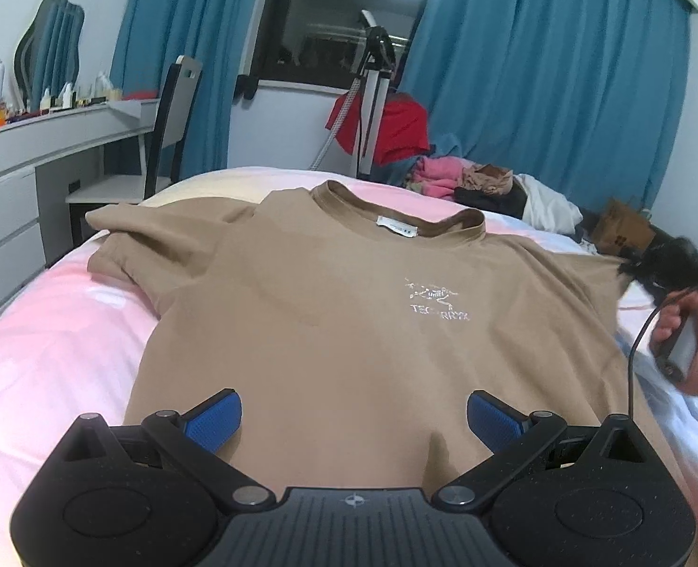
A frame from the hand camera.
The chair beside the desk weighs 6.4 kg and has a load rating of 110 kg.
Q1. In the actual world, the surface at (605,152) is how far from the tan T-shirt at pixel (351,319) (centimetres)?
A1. 195.1

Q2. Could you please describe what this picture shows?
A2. A tan top lies spread out on a pastel bed in front of two black gripper jaws with blue pads, with a desk, a chair, blue curtains and a pile of clothes in the background.

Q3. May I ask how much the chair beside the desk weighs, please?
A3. The chair weighs 6.4 kg.

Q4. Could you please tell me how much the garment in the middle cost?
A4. I'm sorry, but I can't tell its price from the photo.

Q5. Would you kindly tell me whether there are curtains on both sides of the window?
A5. Yes, there are.

